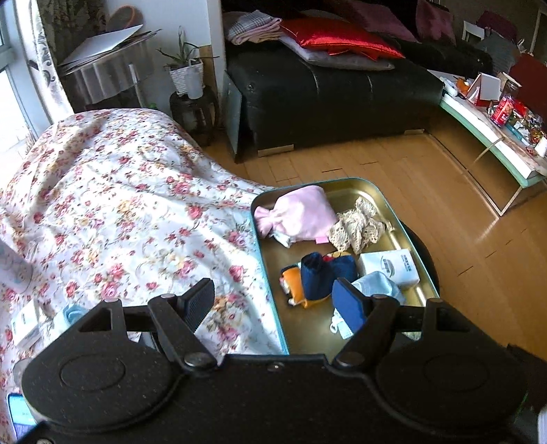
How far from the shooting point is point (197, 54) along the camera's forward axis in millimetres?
863

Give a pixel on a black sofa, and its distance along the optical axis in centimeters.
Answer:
(325, 100), 83.8 centimeters

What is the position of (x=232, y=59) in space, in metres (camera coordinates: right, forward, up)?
(-0.169, 0.909, 0.669)

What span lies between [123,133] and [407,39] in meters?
2.046

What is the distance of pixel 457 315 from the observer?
0.072 meters

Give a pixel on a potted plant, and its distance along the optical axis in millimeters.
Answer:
[187, 77], 814 millimeters

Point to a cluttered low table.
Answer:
[498,135]

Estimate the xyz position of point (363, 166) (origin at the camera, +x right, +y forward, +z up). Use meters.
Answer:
(0.363, 0.986, 0.224)

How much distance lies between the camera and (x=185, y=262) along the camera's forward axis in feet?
1.014

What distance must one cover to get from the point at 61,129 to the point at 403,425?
2.589 ft

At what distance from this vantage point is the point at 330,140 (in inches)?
40.70

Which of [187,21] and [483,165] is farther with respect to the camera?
[483,165]

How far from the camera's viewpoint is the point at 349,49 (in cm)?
72.1

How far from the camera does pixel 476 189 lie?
0.914 meters

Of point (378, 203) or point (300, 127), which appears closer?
point (378, 203)

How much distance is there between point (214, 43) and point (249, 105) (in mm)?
375

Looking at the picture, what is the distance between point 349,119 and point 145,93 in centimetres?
84.3

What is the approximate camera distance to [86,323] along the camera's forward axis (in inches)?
2.61

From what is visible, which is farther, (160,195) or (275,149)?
(275,149)

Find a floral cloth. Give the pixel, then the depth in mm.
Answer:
(117, 212), 357 mm

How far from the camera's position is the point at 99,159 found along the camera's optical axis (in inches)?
16.92

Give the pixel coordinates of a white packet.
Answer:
(27, 326)
